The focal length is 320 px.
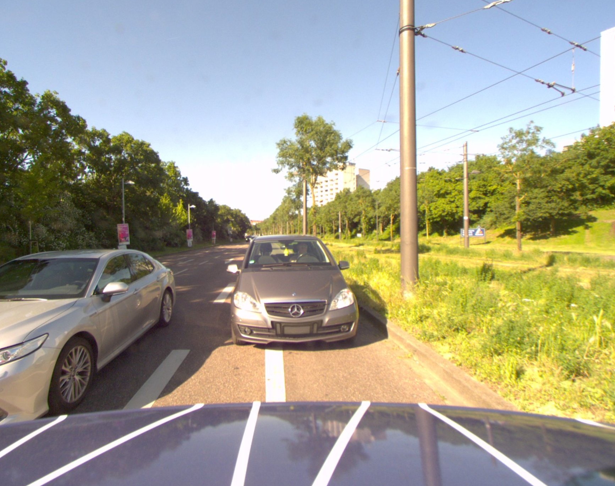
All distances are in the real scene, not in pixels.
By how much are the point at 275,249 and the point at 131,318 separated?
8.24 feet

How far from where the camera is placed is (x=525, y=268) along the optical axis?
612 inches

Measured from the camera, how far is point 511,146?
22859 millimetres

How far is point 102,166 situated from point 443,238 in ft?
160

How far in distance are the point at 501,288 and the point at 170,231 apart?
142ft

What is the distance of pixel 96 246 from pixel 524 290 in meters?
26.5

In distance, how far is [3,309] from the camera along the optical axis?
307cm

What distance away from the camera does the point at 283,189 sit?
3217cm

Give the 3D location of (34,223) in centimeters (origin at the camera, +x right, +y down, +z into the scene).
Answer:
(-1844, -134, 1902)

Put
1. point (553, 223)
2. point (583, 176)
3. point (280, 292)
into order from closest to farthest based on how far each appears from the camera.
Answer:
point (280, 292) → point (553, 223) → point (583, 176)

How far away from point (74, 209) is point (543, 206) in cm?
4358

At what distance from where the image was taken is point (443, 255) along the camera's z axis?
72.4 ft

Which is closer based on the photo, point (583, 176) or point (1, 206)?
point (1, 206)

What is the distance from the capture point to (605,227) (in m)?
38.3

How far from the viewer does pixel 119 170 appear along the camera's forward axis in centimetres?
2591

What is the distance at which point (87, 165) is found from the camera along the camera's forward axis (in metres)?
28.8

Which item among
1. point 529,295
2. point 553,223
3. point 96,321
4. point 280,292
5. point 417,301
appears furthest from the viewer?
point 553,223

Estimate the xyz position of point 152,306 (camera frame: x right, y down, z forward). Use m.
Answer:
(-2.46, 1.00, 4.75)

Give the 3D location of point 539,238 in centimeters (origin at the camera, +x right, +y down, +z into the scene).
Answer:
(2453, -56, 3981)

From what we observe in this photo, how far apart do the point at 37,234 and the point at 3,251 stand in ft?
14.9

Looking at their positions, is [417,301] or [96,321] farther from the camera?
[417,301]

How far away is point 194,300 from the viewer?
849cm

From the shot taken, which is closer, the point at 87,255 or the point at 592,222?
the point at 87,255
